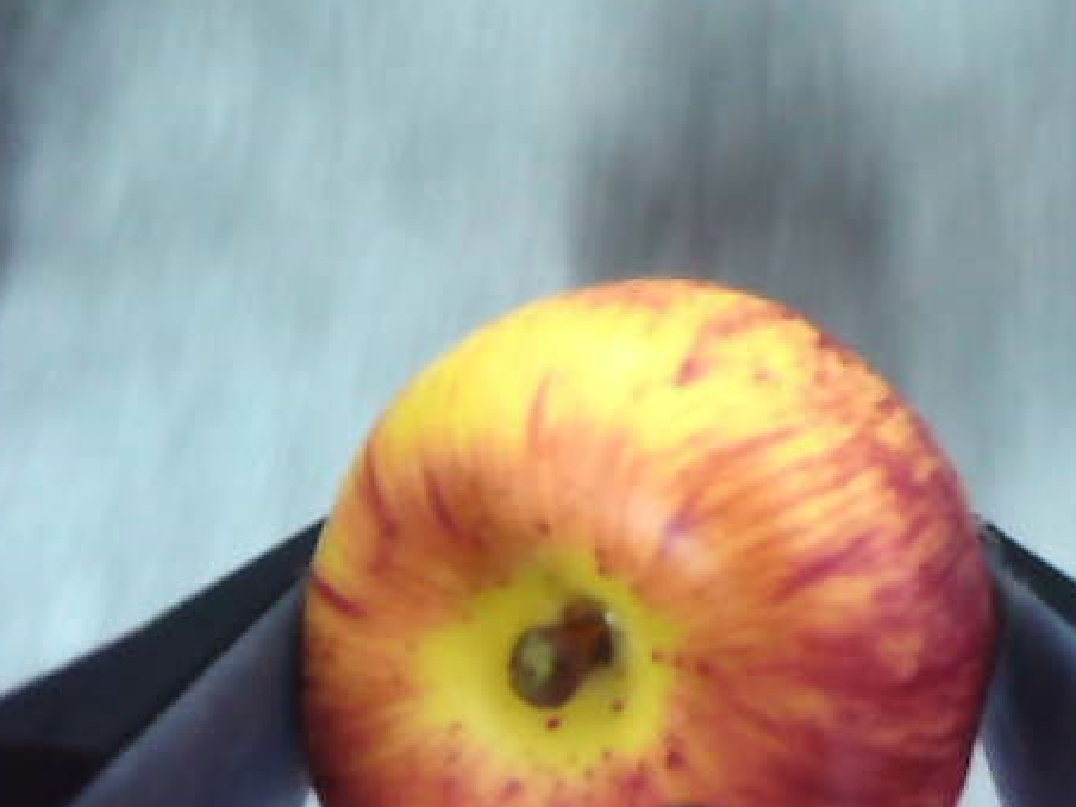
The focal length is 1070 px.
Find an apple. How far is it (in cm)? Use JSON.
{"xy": [648, 560], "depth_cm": 8.9}
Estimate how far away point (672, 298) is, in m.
0.102
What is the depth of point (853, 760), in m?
0.086
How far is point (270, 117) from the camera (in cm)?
18.8
